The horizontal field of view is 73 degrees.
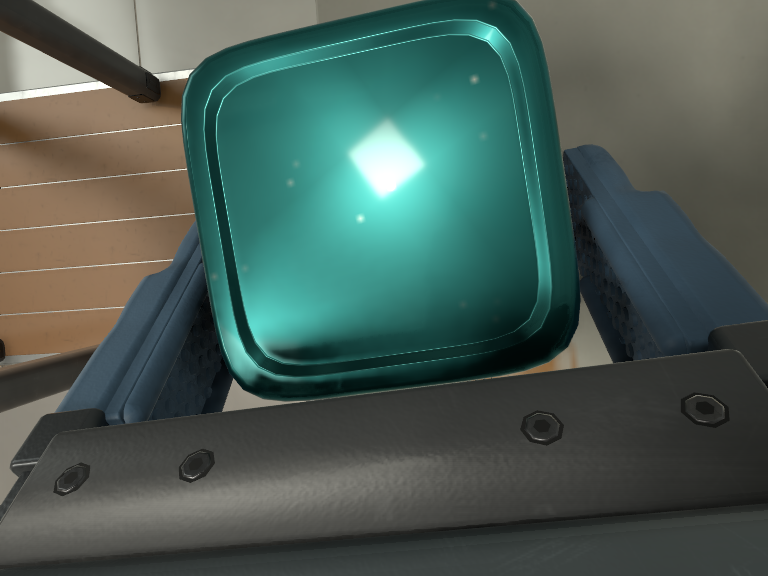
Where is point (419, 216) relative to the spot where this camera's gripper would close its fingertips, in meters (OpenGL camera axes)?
(0.003, -0.005, 0.049)

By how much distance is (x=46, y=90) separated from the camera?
42.17 inches

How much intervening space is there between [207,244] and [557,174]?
0.072 metres

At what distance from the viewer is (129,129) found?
3.450ft

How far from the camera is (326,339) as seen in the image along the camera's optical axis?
0.108m

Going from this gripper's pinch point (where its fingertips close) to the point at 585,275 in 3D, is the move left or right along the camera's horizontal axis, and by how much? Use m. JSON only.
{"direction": "right", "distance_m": 0.047}

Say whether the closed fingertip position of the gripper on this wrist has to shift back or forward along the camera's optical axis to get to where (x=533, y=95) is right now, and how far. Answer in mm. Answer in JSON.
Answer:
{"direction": "back", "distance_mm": 54}

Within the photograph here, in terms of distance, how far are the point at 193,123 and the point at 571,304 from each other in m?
0.085

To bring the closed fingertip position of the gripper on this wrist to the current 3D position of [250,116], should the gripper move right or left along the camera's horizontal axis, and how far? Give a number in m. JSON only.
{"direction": "left", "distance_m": 0.032}

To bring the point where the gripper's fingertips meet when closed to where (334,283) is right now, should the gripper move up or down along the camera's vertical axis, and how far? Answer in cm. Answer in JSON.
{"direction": "down", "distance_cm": 1.8}

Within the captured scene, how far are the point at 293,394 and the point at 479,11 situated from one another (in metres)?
0.085

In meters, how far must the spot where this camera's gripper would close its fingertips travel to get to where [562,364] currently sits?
0.107

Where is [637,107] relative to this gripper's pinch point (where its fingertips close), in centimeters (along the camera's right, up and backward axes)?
(9.7, 5.3, -5.4)

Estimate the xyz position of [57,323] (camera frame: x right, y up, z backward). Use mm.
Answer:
(-693, -75, -1095)

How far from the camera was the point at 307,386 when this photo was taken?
0.353ft

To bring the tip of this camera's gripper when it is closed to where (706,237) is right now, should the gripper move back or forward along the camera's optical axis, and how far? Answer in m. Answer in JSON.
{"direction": "forward", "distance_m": 0.053}

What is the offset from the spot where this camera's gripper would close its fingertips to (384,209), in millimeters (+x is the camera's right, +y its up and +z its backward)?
(-4, -3, 48)

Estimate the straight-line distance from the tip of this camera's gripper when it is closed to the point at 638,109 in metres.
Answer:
0.123

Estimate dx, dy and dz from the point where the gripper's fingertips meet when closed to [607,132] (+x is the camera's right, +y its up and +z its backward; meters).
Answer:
(0.086, 0.043, -0.056)

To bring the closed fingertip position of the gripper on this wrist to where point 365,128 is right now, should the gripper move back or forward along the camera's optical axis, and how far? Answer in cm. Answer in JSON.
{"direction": "back", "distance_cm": 4.8}
